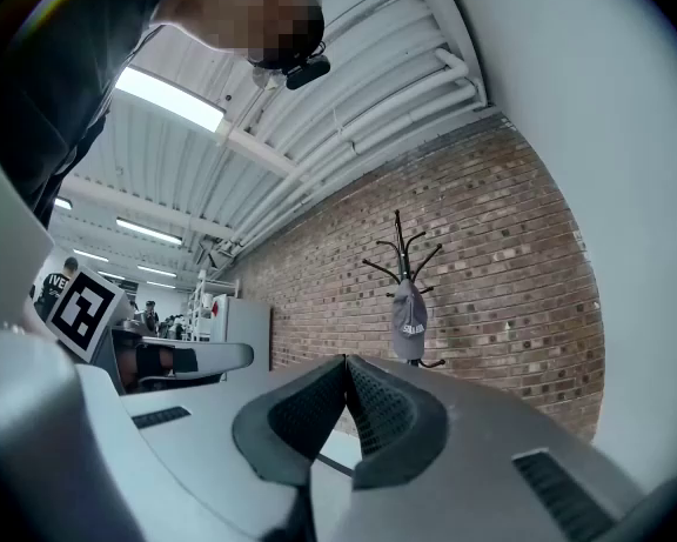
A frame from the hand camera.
Range to the cap at (409,321)? Reply in plain English. -> About 58 cm from the camera.
please estimate depth for the spot at pixel (246,215)
Reply in plain English. -> Depth: 267 cm.
what is distance of the spot at pixel (257,366) to the camera
Reply in plain English. -> Maybe 170 cm.
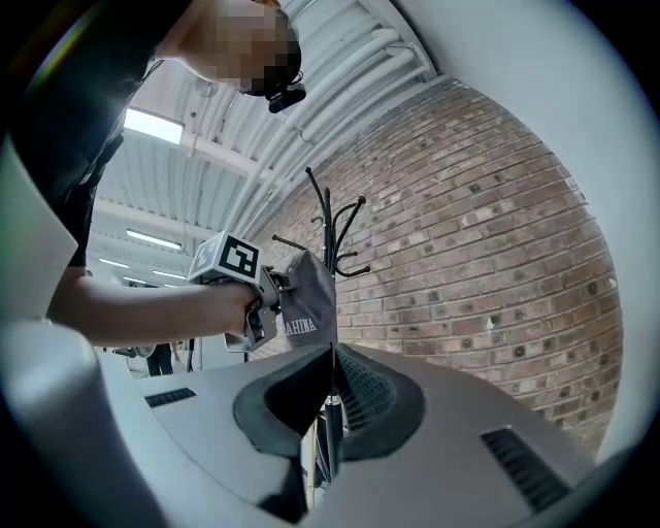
Range to the cap at (309,298)? Reply in plain English. -> About 32 cm from the camera.
please estimate depth for the spot at pixel (399,234)
Reply in plain English. -> Depth: 64 cm.
what is distance of the stand at (328,222) to the camera
Reply in plain English. -> Maybe 55 cm.
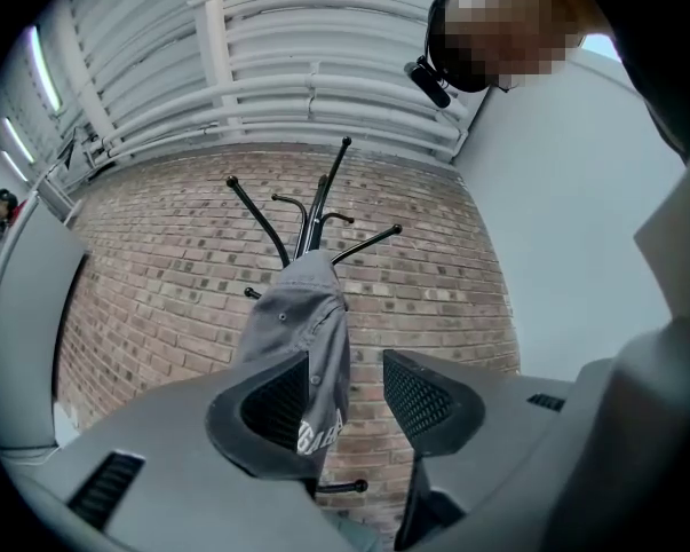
Range to the cap at (293,328)? Reply in plain English. -> About 14 cm from the camera.
please estimate depth for the spot at pixel (315,419)
Reply in plain English. -> Depth: 12 cm.
what is distance of the spot at pixel (380,143) to the camera
Reply in plain English. -> Maybe 110 cm.
